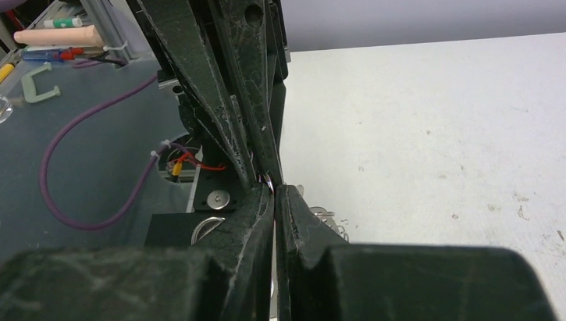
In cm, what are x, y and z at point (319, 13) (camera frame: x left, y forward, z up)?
(-7.0, 63.6, 28.0)

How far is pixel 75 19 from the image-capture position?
0.72 m

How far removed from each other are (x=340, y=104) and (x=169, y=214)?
0.31 meters

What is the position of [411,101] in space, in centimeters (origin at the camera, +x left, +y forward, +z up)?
(-20.4, 53.7, 9.3)

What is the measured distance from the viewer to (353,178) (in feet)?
1.49

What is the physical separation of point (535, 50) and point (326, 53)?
36.7cm

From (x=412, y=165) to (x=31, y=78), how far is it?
740 mm

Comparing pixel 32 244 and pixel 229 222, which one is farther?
pixel 32 244

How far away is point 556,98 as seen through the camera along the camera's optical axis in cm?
51.1

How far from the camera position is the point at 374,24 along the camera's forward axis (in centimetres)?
65.1

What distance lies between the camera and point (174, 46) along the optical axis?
0.14 meters

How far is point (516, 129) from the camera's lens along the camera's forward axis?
481 mm

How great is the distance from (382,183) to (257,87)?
33.6cm

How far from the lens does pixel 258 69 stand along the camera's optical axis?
0.14 m

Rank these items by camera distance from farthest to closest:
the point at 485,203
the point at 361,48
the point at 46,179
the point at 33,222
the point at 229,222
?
the point at 361,48 → the point at 46,179 → the point at 33,222 → the point at 485,203 → the point at 229,222

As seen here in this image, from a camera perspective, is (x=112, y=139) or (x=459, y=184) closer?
(x=459, y=184)

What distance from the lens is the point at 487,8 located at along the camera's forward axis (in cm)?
61.9

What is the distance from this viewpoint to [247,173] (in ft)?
0.49

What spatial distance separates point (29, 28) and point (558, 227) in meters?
1.02

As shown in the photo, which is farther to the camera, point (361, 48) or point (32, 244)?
point (361, 48)

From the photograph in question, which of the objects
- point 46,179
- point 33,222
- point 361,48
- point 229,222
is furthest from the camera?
point 361,48

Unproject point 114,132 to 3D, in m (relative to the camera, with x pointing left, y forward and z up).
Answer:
(0.278, 0.554, 0.047)

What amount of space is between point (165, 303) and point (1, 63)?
920 millimetres
